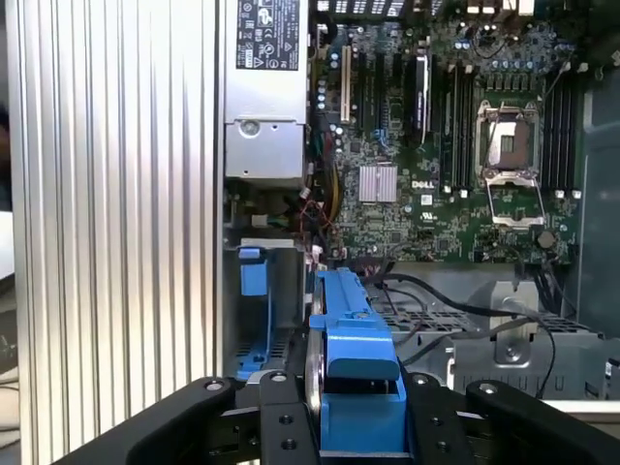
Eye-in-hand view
Input: what depth is the green motherboard at (426, 194) at
Answer in centimeters. Digits only.
Output: 46.3
Input: what depth is the spot at (179, 157) at
Answer in centimeters. Digits only.
Output: 48.8
Input: what depth is the spot at (340, 86) at
Answer in centimeters. Digits only.
Output: 45.2
Input: what depth is the spot at (573, 317) at
Answer in centimeters. Digits only.
Output: 47.6
